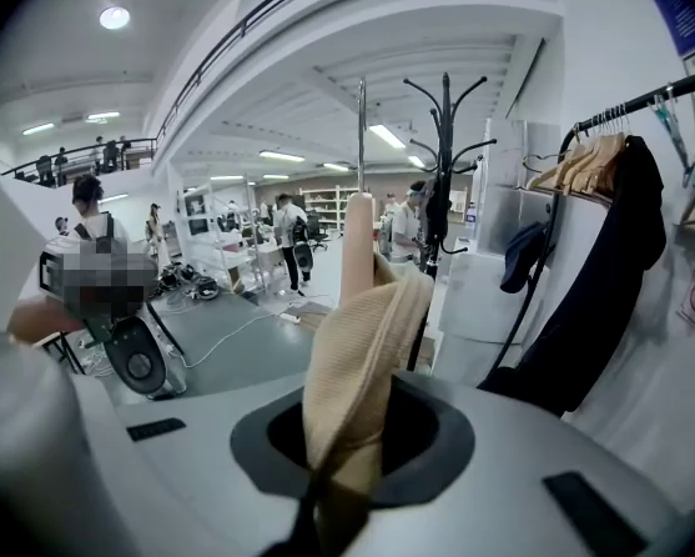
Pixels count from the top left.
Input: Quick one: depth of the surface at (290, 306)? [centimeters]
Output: About 261.4 centimeters.
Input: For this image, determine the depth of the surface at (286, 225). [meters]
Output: Maybe 2.773 meters.
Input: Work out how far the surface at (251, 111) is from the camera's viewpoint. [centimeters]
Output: Roughly 206.7 centimeters.
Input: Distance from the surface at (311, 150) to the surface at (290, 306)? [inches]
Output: Around 145.1 inches.
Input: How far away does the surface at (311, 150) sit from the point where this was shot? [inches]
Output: Roughly 155.1 inches from the viewpoint.
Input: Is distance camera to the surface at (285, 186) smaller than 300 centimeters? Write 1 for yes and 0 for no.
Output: 0
